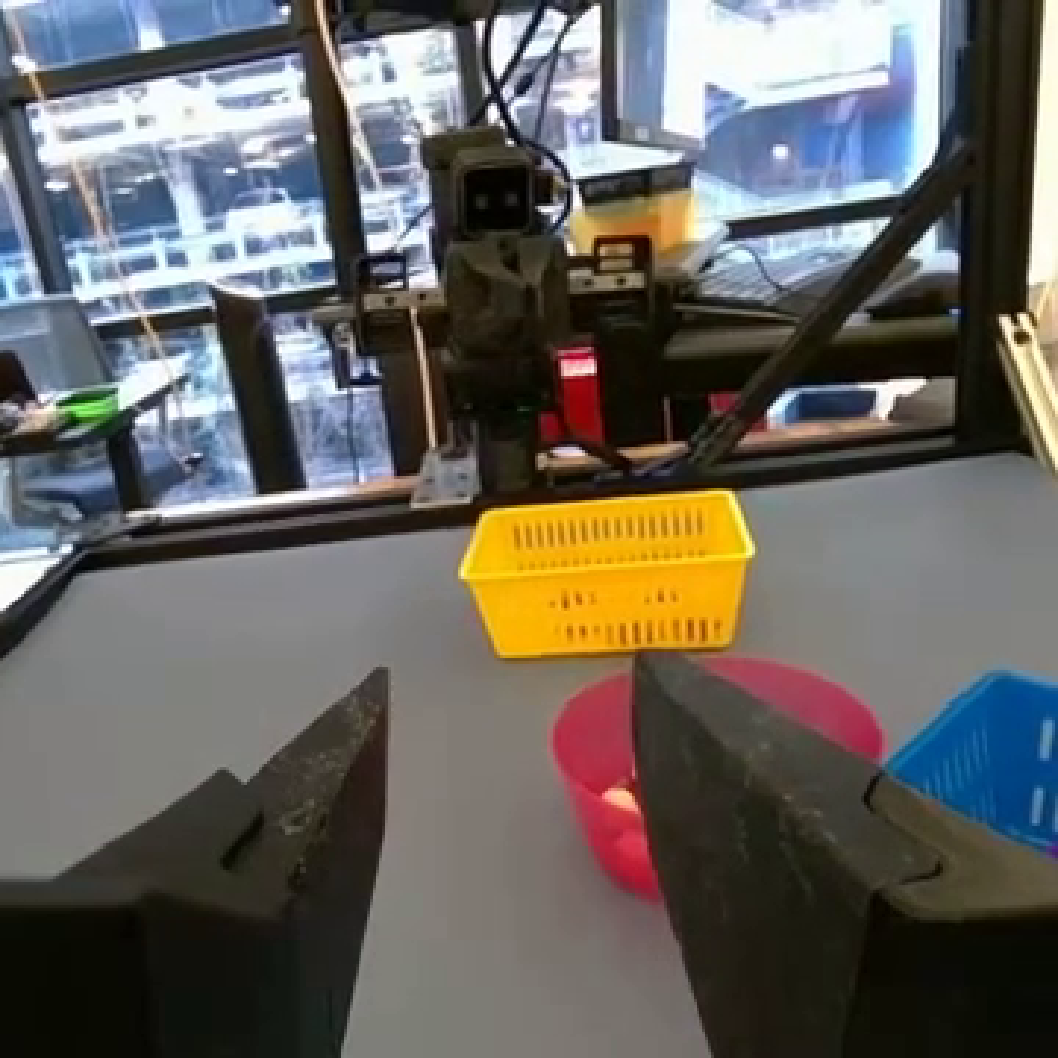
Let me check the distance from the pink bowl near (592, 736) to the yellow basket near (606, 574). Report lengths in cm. Just about 12 cm.
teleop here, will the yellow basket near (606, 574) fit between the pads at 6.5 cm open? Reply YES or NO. NO
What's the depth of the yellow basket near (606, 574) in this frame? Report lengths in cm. Approximately 50 cm.
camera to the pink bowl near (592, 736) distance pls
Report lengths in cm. I'd estimate 40 cm.
